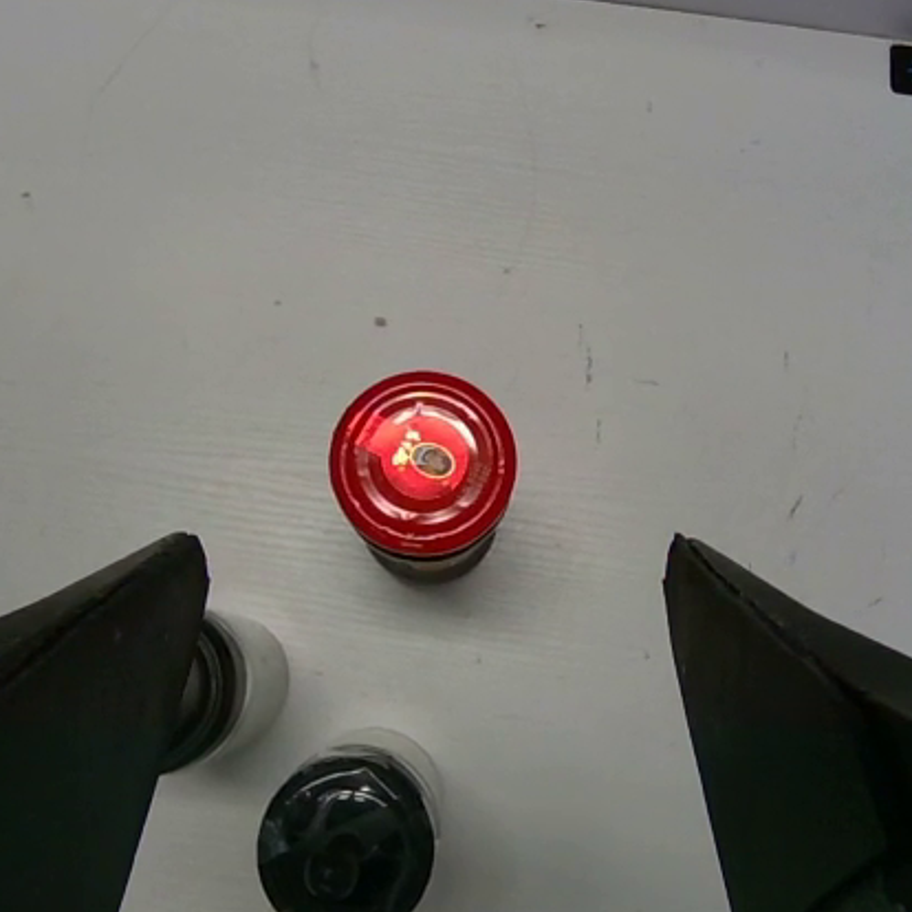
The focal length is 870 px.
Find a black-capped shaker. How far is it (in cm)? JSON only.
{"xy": [346, 844], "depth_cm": 29.3}
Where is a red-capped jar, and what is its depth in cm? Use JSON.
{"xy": [424, 463], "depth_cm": 30.1}
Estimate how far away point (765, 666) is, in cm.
10.0
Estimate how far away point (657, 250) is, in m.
0.469
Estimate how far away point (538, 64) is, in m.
0.493
